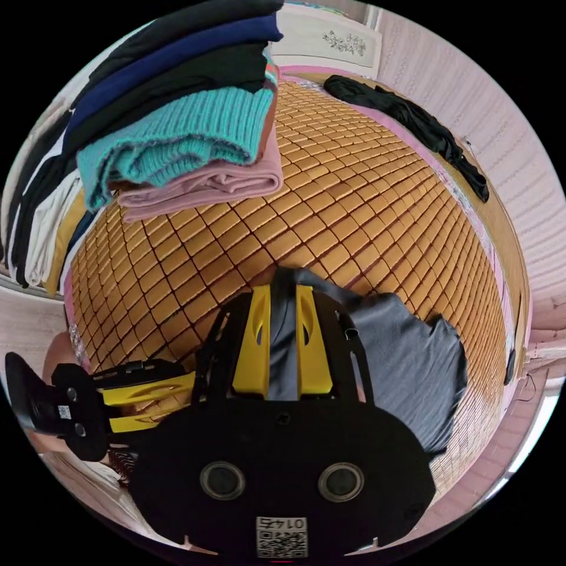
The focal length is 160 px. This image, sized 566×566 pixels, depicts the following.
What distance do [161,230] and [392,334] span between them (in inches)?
12.05

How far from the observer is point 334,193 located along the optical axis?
7.33 inches

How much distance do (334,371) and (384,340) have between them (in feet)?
0.449

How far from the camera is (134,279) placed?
15.6 cm

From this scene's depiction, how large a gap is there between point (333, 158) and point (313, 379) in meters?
0.280

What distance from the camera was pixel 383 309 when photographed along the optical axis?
0.531 ft

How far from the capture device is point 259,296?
0.103 meters

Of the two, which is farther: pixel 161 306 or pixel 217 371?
pixel 161 306

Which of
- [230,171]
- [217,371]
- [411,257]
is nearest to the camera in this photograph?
[217,371]

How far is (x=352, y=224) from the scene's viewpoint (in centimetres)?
18.1

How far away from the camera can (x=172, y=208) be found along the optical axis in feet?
0.540

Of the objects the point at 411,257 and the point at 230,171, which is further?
the point at 411,257

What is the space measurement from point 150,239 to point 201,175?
10.3 cm

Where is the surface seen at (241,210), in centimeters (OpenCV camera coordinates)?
(-4.8, -9.1, 17.6)

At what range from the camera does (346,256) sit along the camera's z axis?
0.174 metres

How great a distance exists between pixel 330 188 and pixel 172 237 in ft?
0.683

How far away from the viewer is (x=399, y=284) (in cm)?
17.6

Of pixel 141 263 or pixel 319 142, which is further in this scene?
pixel 319 142

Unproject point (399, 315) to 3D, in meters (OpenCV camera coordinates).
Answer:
(0.135, 0.030, 0.163)

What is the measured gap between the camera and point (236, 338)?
0.253 ft

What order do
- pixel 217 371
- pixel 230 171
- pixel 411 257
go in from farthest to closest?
pixel 411 257 → pixel 230 171 → pixel 217 371

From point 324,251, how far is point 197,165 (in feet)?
0.484

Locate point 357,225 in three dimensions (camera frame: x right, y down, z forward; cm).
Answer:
(9.1, -7.8, 18.1)
